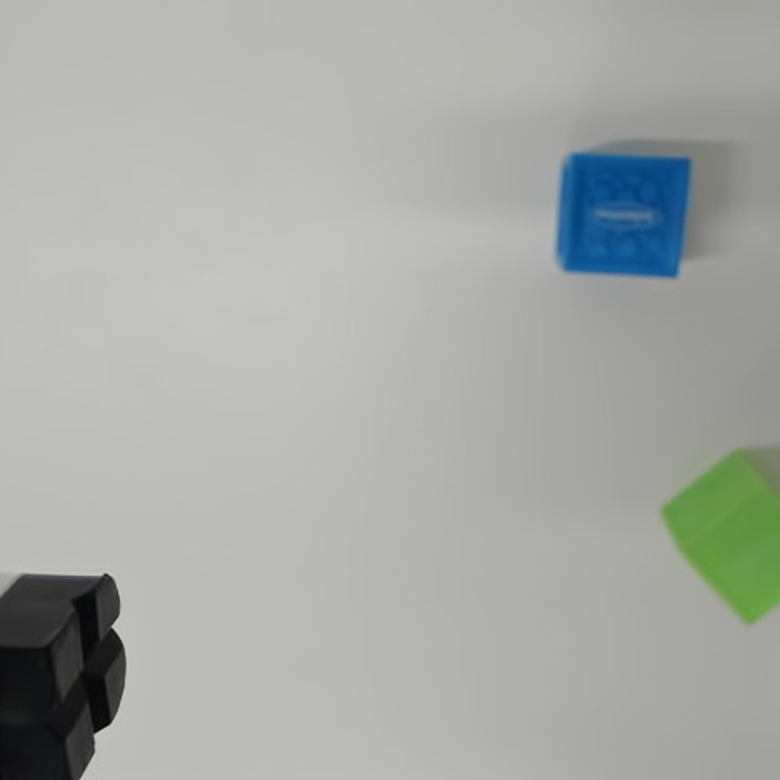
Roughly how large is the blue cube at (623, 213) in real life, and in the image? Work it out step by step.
Real size ≈ 5.6 cm
Endpoints: (561, 210), (684, 217)
Size in pixels = √((684 - 561)² + (217 - 210)²) = 123 px
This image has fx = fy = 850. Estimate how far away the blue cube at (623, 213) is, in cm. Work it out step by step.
Distance = focal length × real size / size in pixels = 850 × 5.6 / 123 = 38.7 cm
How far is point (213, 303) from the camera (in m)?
0.461
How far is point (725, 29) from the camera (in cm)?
42.1
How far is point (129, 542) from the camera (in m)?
0.493
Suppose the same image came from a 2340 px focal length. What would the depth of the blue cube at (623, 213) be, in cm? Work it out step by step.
Distance = focal length × real size / size in pixels = 2340 × 5.6 / 123 = 106.5 cm
